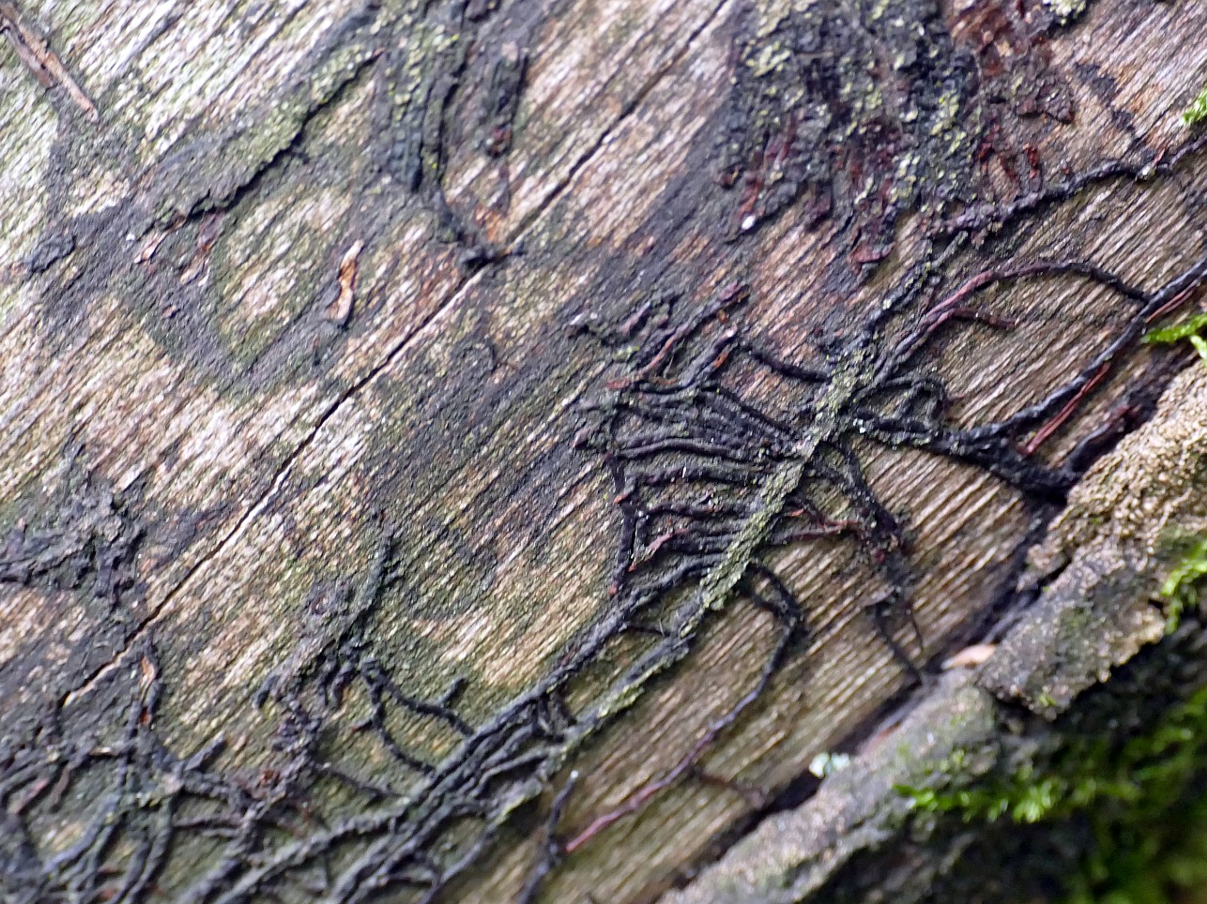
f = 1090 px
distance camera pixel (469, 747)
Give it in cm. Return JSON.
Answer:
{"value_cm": 23.2}
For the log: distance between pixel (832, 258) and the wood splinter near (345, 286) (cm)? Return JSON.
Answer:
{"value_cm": 9.7}
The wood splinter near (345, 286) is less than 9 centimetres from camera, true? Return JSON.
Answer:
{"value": false}
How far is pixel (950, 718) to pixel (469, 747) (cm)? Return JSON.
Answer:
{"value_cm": 10.4}
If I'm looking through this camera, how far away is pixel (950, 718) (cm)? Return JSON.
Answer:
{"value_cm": 23.5}
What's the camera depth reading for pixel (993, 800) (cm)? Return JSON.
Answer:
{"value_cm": 23.0}
